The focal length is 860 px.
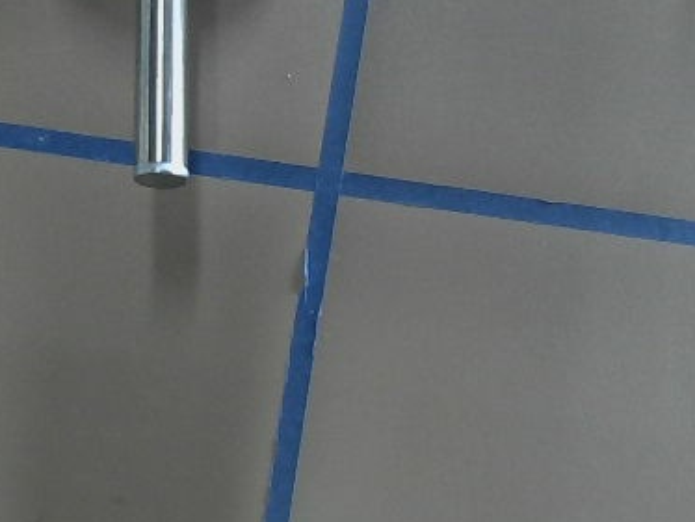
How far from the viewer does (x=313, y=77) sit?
1.157 ft

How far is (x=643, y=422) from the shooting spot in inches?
13.38

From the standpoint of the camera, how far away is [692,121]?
0.351 m

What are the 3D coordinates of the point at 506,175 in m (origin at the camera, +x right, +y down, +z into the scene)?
(0.064, -0.035, 0.349)

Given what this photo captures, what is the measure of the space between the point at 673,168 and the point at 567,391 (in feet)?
0.329

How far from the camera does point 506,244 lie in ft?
1.137

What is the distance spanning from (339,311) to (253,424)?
5.6cm

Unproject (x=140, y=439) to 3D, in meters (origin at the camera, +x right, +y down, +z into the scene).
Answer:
(-0.082, 0.071, 0.339)

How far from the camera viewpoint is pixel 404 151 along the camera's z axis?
35.0 cm

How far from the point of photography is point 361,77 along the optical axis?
353 millimetres

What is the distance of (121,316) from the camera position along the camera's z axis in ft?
1.128

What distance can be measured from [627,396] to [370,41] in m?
0.177

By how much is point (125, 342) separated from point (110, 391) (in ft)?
0.066

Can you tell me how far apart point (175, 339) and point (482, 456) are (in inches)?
5.14

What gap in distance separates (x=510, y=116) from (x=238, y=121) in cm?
11.1

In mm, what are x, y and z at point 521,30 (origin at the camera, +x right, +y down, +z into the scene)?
(71, -95, 355)

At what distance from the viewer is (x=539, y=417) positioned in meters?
0.340

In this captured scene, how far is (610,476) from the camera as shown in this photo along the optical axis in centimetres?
33.8
